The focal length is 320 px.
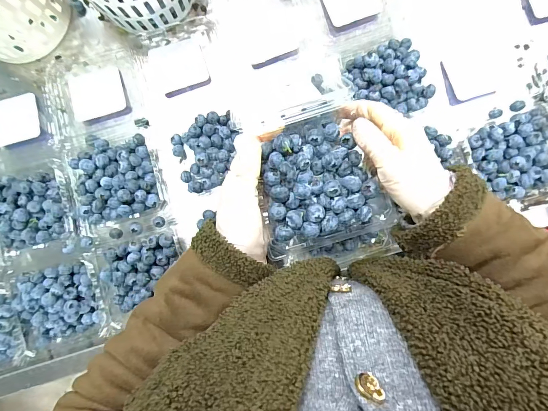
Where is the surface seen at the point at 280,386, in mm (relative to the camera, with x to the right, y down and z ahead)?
(3, 94, 165)

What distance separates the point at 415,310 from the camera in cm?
20.1

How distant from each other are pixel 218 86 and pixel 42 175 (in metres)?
0.26

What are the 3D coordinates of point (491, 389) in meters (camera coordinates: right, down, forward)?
(0.106, 0.089, 0.154)

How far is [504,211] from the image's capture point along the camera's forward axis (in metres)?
0.25

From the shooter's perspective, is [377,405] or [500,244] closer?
[377,405]

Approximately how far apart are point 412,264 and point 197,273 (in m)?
0.18

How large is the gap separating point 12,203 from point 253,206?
344 millimetres

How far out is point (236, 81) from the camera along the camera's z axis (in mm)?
436

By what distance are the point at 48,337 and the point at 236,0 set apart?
522 mm

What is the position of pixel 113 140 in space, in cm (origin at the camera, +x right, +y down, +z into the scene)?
(-21.5, -8.7, 42.5)

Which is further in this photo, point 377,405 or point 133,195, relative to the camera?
point 133,195

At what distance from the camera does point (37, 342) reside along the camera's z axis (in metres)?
0.42

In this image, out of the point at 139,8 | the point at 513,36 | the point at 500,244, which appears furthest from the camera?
the point at 513,36

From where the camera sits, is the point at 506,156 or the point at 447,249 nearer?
the point at 447,249

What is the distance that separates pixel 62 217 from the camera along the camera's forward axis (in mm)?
405

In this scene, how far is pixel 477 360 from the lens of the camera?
0.550 feet

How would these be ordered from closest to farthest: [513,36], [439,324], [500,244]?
[439,324] < [500,244] < [513,36]

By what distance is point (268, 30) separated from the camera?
1.444 feet

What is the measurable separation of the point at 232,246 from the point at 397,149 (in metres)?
0.16

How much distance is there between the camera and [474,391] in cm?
15.4

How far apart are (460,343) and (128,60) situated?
0.49 metres

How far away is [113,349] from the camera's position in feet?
0.91
